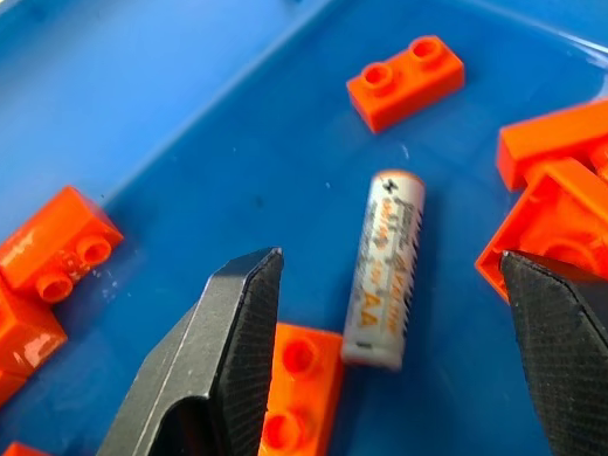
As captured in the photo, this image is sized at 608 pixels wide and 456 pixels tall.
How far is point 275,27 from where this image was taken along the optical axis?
0.164 meters

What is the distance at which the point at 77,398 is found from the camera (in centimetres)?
13.0

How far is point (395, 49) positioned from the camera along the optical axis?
0.498 ft

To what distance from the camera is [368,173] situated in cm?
13.5

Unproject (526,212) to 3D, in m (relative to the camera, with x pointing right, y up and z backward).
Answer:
(0.049, 0.003, -0.099)

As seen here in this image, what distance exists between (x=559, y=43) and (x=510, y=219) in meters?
0.069

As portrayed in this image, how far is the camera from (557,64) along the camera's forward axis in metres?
0.132

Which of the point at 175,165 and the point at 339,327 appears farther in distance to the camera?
the point at 175,165

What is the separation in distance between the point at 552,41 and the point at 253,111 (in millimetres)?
96

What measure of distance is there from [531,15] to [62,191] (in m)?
0.154

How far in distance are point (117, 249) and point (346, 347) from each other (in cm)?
8.5

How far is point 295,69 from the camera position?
0.161m

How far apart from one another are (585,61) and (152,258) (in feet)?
0.460

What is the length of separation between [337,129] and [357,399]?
0.266ft

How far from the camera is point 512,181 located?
11.5cm

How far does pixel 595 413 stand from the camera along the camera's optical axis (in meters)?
0.063

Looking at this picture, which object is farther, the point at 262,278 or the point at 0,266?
the point at 0,266

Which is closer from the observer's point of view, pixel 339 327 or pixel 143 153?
pixel 339 327

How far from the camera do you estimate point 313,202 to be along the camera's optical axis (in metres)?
0.135

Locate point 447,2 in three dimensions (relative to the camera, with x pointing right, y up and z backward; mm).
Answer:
(49, 77, -155)

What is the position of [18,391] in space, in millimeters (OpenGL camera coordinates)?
(-84, -48, -136)
